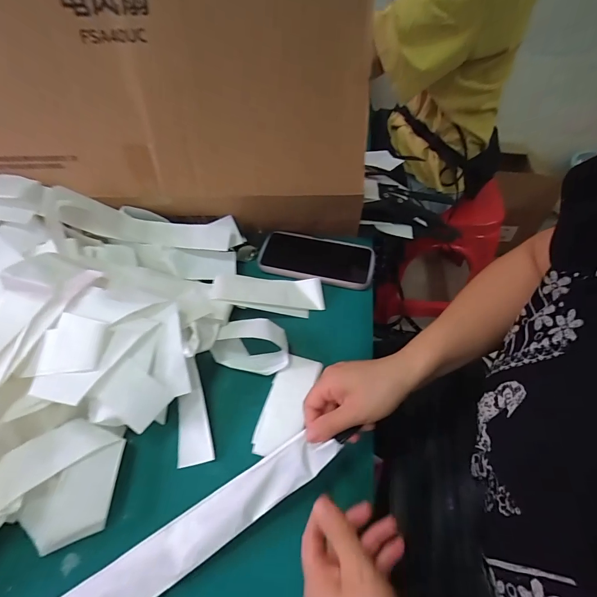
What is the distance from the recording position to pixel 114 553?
1.069ft

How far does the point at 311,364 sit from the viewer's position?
16.46 inches

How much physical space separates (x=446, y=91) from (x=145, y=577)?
0.865 meters

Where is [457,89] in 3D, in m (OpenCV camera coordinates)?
(0.324, -0.426, 0.670)

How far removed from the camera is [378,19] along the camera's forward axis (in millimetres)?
511

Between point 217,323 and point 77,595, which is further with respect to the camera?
point 217,323

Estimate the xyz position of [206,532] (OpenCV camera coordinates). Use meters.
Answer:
(-0.080, 0.207, 0.313)

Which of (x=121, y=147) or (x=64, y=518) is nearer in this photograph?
(x=64, y=518)

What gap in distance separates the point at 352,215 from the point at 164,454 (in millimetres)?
396

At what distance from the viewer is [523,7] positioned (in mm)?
551

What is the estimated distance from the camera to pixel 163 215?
513 millimetres

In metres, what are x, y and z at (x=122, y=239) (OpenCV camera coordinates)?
(-0.238, -0.082, 0.479)

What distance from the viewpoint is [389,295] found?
1184 mm

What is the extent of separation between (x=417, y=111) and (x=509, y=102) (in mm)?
996

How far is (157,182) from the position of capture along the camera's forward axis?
48.0 cm

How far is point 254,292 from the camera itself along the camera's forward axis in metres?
0.471

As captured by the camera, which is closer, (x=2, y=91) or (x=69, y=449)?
(x=69, y=449)

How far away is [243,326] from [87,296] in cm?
17.3

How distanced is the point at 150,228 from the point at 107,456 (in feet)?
0.962

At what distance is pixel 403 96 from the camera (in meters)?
0.617

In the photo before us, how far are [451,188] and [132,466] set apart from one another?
2.831ft
